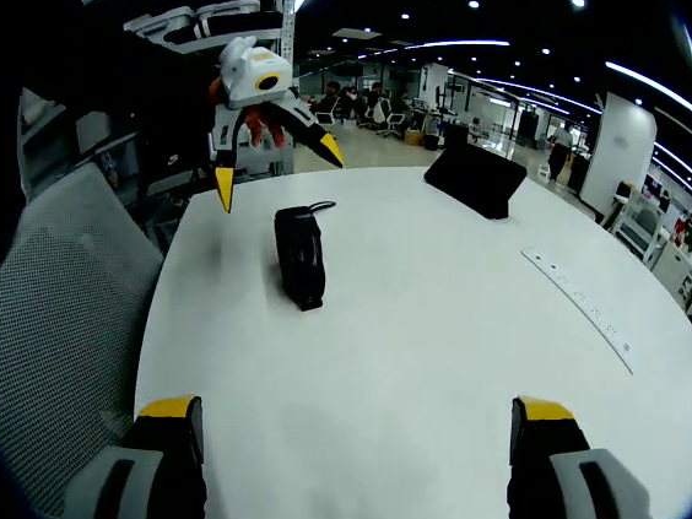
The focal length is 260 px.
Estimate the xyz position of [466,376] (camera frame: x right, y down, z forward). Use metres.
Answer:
(0.115, 0.108, 0.209)

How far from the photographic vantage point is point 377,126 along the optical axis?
4926 mm

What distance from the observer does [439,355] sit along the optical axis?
0.755ft

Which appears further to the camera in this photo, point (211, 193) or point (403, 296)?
point (211, 193)

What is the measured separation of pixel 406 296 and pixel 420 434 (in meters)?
0.161

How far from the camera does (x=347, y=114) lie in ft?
16.250

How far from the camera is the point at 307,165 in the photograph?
326.4cm

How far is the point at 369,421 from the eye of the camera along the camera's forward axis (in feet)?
0.585

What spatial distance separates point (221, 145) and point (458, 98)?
21.421 ft

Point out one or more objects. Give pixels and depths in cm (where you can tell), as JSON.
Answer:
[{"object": "grey mesh chair", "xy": [58, 297]}, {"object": "tape measure", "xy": [299, 254], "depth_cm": 25.6}]

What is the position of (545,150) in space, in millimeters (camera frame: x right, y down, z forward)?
(4594, -2663, 4347)

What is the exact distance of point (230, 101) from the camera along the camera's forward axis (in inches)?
8.90

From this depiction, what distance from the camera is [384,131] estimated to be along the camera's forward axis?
4.826 metres

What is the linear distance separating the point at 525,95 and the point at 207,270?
23.737 ft

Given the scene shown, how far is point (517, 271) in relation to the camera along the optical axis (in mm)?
343

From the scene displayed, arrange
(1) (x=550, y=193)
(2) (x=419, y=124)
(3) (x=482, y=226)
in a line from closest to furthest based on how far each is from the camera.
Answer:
(3) (x=482, y=226), (1) (x=550, y=193), (2) (x=419, y=124)

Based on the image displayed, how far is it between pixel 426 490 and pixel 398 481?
24mm
